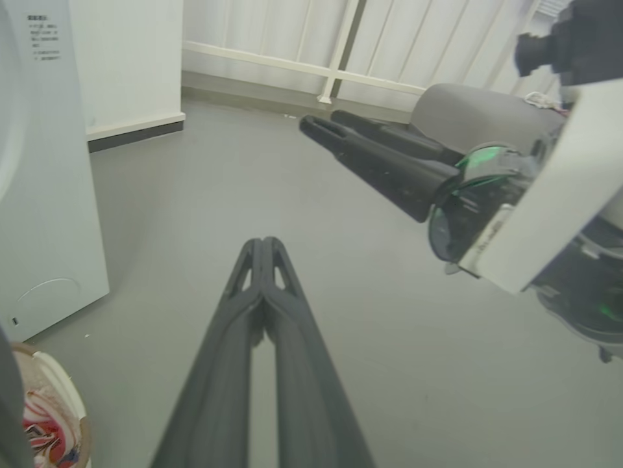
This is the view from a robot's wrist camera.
deeper object, point (191,87) vs point (163,127): point (191,87)
deeper object, point (466,19) vs point (76,180): point (466,19)
deeper object, point (248,108) vs point (386,136): point (248,108)
point (215,74) depth (from camera): 1.7 metres
point (163,127) to point (466,19) straight line: 1.4 metres
